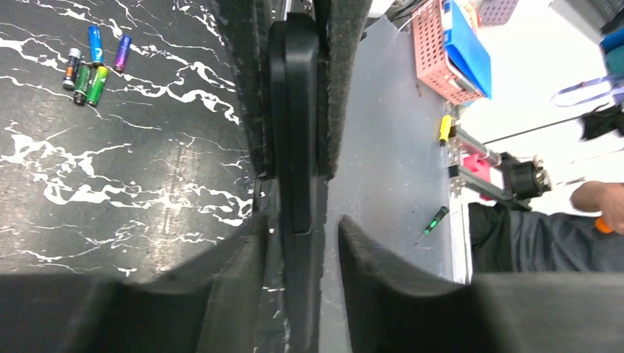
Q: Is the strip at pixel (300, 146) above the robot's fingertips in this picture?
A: yes
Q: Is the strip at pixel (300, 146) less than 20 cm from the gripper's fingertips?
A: yes
